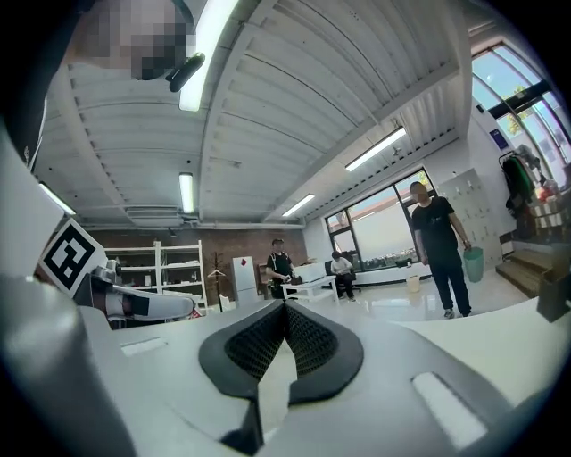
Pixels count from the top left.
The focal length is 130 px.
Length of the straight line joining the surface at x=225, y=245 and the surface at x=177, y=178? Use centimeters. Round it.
About 223 centimeters apart.

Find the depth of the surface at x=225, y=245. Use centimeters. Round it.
About 372 centimeters from the camera.

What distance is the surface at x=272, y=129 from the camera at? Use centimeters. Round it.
The surface at x=272, y=129 sits about 160 centimeters away.

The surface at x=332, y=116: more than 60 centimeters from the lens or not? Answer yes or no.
Yes

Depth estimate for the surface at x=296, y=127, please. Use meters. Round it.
1.61 meters.

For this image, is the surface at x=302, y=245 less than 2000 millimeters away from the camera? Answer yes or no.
No

